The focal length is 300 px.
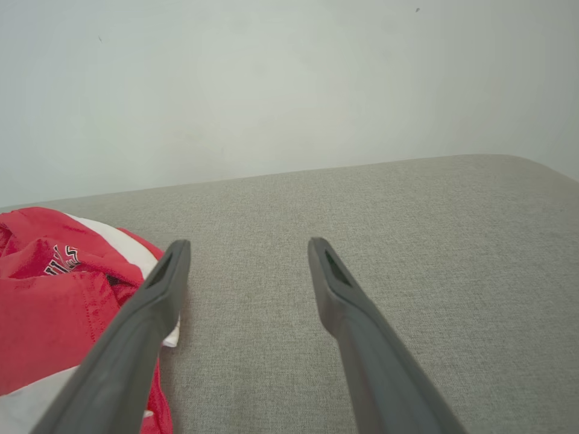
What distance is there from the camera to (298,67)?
55.4 cm

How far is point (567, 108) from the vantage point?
60.2cm

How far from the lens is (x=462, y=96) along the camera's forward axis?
588mm

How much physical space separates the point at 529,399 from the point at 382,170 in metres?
0.317

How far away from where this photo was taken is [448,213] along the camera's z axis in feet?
1.038

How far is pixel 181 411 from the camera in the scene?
170 mm

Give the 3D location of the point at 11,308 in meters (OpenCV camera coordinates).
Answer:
(-0.175, 0.058, 0.165)

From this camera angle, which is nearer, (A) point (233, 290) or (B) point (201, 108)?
(A) point (233, 290)

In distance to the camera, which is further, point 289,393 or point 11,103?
point 11,103

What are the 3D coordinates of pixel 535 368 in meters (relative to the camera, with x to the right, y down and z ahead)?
(0.142, 0.088, 0.180)

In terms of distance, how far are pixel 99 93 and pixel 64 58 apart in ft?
0.287

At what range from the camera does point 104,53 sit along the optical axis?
52.5 centimetres

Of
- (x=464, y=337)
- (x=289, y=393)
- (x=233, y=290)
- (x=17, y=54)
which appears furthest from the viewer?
(x=17, y=54)

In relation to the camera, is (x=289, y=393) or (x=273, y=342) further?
(x=273, y=342)

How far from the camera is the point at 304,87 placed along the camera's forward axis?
0.570 metres

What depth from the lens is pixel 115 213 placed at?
0.378m

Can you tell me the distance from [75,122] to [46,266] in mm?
526

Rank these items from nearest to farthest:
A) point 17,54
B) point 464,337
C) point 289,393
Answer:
point 289,393, point 464,337, point 17,54

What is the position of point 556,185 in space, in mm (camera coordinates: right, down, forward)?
(314, -37, 371)

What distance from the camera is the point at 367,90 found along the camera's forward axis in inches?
22.71

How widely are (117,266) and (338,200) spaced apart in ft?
0.796

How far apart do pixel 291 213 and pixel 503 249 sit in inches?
7.63

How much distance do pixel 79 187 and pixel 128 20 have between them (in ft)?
1.288
